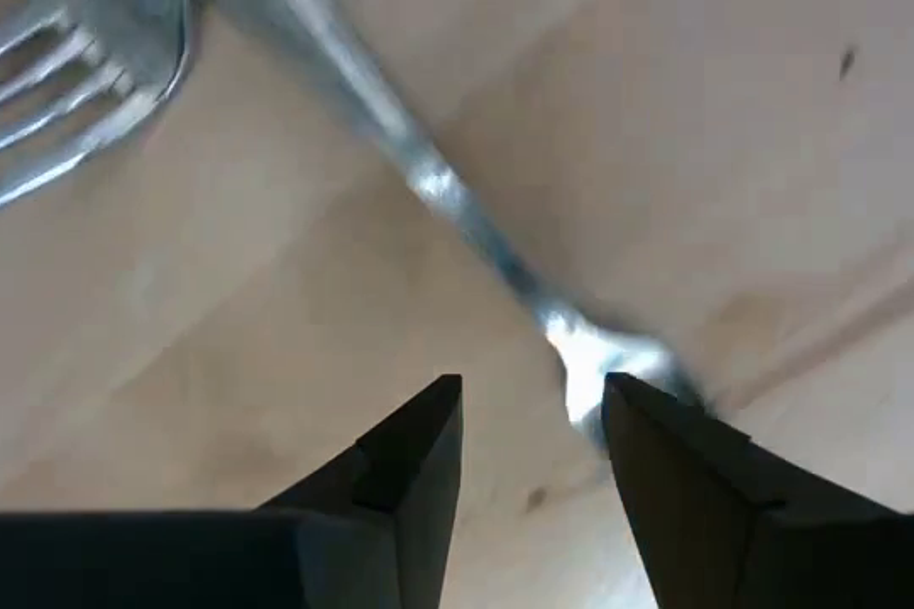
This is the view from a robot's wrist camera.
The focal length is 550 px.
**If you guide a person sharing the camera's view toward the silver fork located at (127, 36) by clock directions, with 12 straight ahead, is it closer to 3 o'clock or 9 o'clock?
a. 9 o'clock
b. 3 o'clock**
a

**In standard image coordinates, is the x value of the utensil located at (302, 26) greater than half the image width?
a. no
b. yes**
a

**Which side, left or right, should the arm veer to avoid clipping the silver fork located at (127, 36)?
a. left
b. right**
b

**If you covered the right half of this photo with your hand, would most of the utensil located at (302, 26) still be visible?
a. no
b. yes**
b

